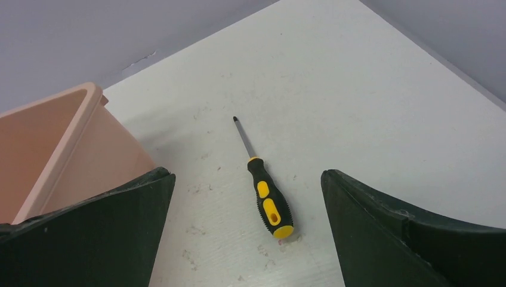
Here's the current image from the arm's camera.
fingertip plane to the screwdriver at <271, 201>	3.9 cm
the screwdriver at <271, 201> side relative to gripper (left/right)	Right
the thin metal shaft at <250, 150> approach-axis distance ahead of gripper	12.9 cm
